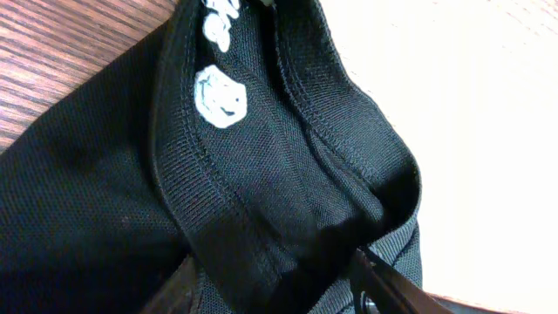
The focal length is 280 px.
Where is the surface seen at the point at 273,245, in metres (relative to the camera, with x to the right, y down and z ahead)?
(-0.002, 0.029, 0.095)

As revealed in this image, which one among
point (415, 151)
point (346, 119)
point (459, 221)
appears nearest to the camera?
point (346, 119)

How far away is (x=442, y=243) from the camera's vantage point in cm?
15.3

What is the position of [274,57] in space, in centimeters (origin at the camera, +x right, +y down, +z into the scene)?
(-0.2, -3.2, 9.0)

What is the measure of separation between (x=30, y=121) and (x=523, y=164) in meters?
0.237

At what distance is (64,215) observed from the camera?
73mm

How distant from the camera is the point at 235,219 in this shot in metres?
0.088

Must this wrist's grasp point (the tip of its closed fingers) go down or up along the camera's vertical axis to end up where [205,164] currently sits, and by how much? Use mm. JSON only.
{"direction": "up", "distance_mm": 32}

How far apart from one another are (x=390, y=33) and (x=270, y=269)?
0.106 meters

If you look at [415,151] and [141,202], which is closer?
[141,202]

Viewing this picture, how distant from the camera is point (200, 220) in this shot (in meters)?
0.083

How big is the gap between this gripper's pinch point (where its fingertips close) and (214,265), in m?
0.021

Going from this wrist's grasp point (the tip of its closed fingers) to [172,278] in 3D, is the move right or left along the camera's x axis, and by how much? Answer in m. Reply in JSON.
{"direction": "left", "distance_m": 0.026}

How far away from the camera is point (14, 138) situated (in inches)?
3.07

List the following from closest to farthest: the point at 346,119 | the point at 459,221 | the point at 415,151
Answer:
1. the point at 346,119
2. the point at 415,151
3. the point at 459,221

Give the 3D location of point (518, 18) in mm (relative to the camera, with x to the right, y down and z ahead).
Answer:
(126, -73, 148)

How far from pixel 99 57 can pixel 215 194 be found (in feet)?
0.173

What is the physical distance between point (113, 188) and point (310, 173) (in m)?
0.061

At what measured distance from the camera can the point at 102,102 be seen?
0.250 feet

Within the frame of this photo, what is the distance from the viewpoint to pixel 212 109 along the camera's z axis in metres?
0.082

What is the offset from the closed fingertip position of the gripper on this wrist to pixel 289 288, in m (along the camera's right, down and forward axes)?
(0.004, 0.011, 0.001)

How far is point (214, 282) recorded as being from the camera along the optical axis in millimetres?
88

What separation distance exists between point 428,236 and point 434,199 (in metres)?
0.020

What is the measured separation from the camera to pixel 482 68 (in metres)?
0.144

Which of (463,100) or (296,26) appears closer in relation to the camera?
(296,26)

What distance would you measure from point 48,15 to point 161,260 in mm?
75

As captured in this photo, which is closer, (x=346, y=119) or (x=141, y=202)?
(x=141, y=202)
